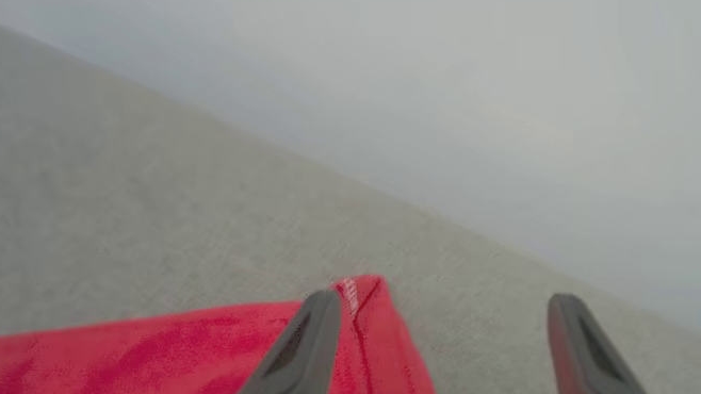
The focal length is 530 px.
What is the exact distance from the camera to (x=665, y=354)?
284mm

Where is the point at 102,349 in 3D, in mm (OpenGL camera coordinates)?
(-113, -71, -259)

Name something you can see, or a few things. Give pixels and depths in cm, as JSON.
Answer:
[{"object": "garment", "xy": [368, 301], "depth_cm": 28.4}]

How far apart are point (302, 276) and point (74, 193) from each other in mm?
144

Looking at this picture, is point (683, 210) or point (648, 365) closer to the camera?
point (648, 365)

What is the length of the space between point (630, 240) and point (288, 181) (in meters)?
0.326

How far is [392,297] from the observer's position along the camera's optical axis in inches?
11.52

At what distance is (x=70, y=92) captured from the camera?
0.402m

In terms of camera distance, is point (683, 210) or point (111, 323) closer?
point (111, 323)

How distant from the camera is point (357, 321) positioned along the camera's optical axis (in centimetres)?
27.1

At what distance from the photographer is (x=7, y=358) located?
25.5cm

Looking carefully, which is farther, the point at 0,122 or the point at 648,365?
the point at 0,122

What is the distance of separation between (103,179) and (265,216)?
0.099 meters

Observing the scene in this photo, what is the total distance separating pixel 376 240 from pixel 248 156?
108mm

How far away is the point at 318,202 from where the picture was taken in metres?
0.343

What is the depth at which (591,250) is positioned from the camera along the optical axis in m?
0.494

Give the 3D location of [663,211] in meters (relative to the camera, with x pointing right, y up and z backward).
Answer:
(0.273, -0.012, -0.426)

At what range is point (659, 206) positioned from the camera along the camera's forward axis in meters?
0.425
